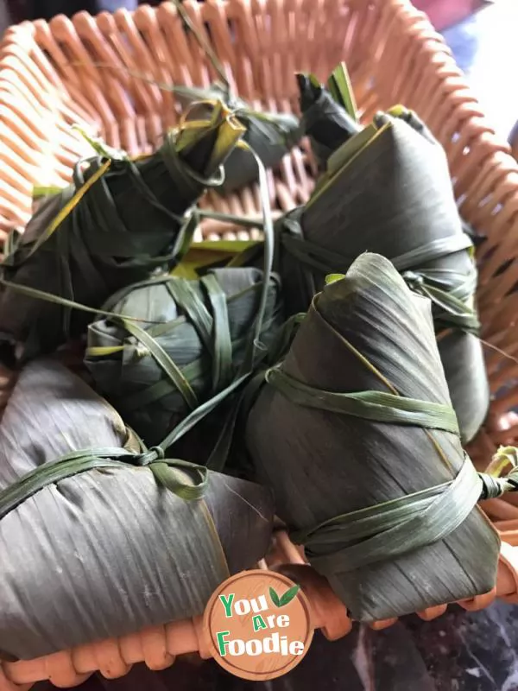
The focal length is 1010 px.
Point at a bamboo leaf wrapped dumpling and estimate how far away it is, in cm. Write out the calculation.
Position in the image: (372, 451)
Opposite edges: (333, 282), (411, 609)
Span in pixels = √((411 − 333)² + (609 − 282)²) = 336 px
Actual span ≈ 9.5 cm
Depth = focal length × actual span / span in pixels = 1010 × 9.5 / 336 = 28.6 cm
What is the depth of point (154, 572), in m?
0.288
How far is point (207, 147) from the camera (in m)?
0.335
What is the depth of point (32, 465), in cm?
30.4
